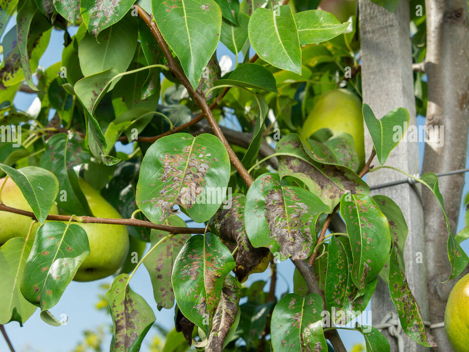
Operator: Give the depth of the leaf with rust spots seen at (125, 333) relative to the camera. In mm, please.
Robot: Maybe 453 mm.
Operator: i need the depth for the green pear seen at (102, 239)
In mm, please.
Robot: It's roughly 538 mm from the lens.
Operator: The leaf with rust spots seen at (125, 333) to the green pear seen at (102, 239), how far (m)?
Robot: Somewhere around 0.106 m.
